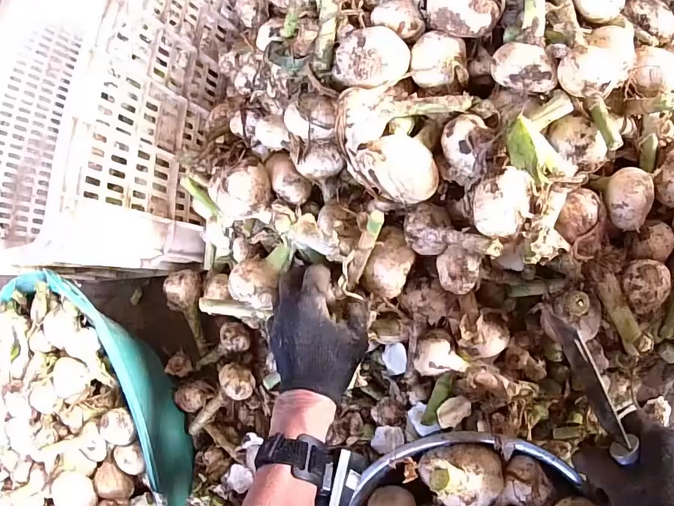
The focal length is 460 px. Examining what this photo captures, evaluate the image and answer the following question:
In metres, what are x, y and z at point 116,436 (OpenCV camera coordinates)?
(-0.262, 0.195, 0.458)

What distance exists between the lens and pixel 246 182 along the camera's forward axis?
423 mm

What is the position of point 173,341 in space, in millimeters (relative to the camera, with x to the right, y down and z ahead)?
(-247, 123, 651)

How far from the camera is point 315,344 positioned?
0.374 m

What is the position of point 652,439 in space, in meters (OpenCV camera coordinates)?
(0.231, 0.133, 0.262)

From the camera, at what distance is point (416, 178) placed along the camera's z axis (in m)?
0.331

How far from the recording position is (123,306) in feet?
2.316

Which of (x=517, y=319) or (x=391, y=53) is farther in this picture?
(x=517, y=319)

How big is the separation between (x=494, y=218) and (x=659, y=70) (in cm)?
21.8

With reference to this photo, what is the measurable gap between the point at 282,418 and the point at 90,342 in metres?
0.308

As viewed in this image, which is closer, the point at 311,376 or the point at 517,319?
the point at 311,376

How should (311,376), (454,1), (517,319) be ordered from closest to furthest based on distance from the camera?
(454,1), (311,376), (517,319)

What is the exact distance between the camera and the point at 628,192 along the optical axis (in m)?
0.314

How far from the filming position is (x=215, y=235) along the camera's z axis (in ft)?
2.002

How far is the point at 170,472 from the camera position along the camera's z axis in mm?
496

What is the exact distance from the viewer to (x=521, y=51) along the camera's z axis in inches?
11.91

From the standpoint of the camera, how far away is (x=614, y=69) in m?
0.279

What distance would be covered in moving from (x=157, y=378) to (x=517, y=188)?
20.30 inches

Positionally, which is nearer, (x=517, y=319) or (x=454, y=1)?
(x=454, y=1)

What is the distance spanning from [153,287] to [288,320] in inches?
14.99

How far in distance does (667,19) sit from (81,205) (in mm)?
596

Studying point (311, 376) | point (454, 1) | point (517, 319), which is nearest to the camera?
point (454, 1)

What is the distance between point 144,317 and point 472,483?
1.812 feet
